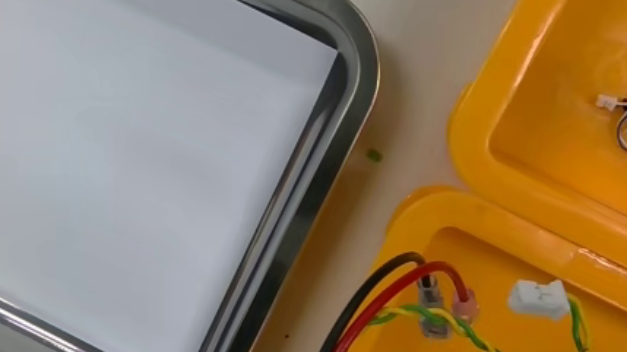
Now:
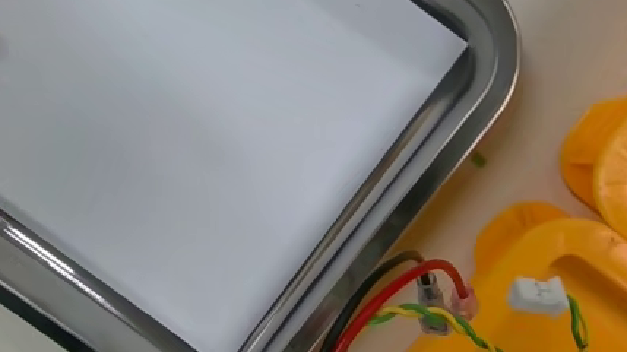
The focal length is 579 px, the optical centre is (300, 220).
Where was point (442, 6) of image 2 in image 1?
[305, 21]
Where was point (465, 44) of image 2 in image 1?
[336, 51]
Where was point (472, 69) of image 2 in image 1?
[345, 72]
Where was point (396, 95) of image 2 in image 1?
[285, 108]
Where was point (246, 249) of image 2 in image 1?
[178, 273]
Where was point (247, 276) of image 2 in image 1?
[184, 299]
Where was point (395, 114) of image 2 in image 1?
[288, 126]
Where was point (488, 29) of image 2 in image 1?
[345, 34]
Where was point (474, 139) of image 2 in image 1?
[353, 135]
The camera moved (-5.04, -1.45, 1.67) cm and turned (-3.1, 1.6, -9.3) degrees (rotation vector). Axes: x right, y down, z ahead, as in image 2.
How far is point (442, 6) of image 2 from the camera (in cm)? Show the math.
Same point in image 1: (305, 21)
Lens distortion: small
With the camera's turn undone = (305, 21) rotated by (3.1, -1.6, 9.3) degrees = (324, -12)
Disparity in x = 324 - 442 = -118 px
Pixels from centre = 324 - 300 = 24 px
Depth = (focal length × move right - pixels from centre × move ahead) / disparity = (579 × (-5.04) - 24 × 1.67) / (-118) = (-2918.16 - 40.08) / (-118) = -2958.24 / (-118) = 25.1 cm
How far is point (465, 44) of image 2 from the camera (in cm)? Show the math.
Same point in image 1: (336, 51)
Lens distortion: small
With the camera's turn undone = (336, 51) rotated by (3.1, -1.6, 9.3) degrees = (350, 24)
Disparity in x = 350 - 465 = -115 px
Pixels from centre = 350 - 300 = 50 px
Depth = (focal length × move right - pixels from centre × move ahead) / disparity = (579 × (-5.04) - 50 × 1.67) / (-115) = (-2918.16 - 83.5) / (-115) = -3001.66 / (-115) = 26.1 cm
